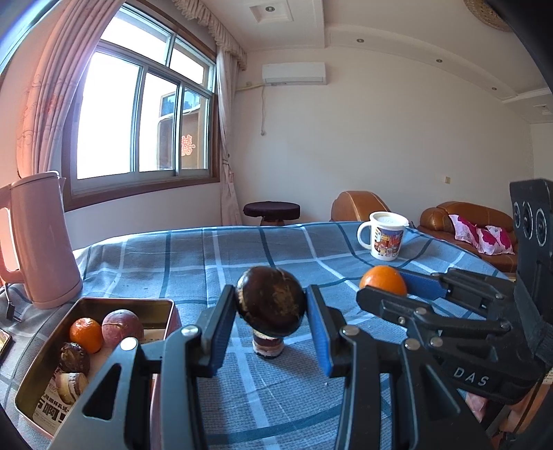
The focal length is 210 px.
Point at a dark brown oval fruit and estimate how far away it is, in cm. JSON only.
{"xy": [271, 297], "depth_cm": 10.6}
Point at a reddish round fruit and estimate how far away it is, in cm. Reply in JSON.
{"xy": [121, 324], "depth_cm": 16.4}
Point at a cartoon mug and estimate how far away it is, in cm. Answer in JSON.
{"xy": [386, 225], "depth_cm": 41.7}
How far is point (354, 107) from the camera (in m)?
2.079
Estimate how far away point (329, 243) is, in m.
0.493
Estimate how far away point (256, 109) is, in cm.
234.3
